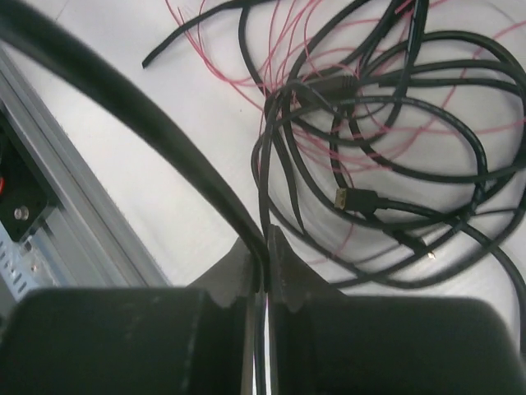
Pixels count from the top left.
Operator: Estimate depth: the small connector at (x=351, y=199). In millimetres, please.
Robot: It's about 211 millimetres away.
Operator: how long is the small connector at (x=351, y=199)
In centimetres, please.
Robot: Maybe 3 centimetres.
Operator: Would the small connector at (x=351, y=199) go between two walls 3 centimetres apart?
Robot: Yes.
